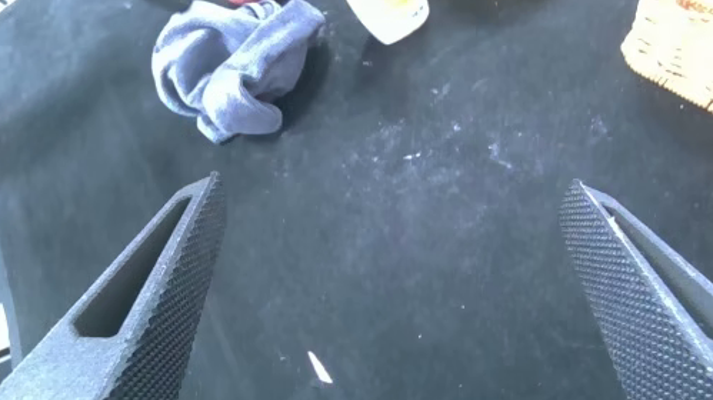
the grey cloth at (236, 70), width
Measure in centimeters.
11.0

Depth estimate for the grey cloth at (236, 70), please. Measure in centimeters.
33.3

